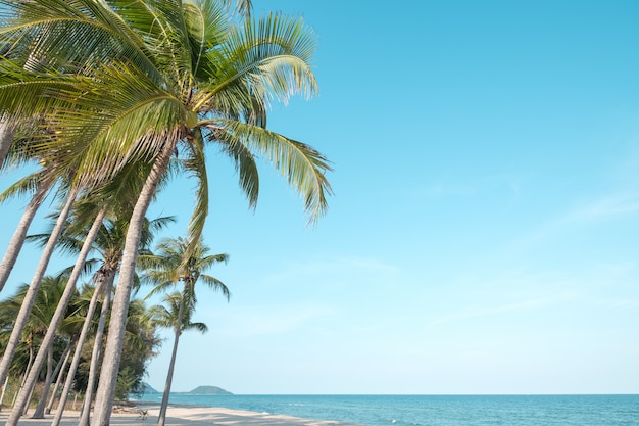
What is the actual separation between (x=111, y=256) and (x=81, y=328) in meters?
9.67

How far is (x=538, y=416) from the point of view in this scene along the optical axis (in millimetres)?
63656

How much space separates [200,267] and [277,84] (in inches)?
661

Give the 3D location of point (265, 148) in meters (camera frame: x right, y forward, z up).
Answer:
(-0.78, 7.09, 0.94)

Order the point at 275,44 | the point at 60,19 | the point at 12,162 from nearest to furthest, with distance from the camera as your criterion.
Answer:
1. the point at 60,19
2. the point at 275,44
3. the point at 12,162

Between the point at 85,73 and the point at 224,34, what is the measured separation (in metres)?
2.28

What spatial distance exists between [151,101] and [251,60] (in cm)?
192

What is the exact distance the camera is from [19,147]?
33.8 feet

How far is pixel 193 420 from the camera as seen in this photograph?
31.2 metres

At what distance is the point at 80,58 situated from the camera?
6309 millimetres

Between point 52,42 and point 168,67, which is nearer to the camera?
point 52,42

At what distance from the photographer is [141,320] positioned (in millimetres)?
25828

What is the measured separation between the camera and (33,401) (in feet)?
115

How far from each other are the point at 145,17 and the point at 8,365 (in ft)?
26.2

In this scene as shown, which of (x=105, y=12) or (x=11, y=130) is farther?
(x=11, y=130)

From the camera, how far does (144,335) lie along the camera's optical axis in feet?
132

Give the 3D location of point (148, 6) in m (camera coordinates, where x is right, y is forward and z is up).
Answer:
(-2.53, 7.18, 3.06)

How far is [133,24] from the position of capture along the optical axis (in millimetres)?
7379

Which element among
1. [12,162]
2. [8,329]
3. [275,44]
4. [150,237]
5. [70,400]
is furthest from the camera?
[70,400]

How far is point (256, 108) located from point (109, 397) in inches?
195

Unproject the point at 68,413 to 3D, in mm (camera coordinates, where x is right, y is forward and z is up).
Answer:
(-17555, 33938, -14016)

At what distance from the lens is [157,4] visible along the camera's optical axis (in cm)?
690

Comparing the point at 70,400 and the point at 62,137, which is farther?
the point at 70,400
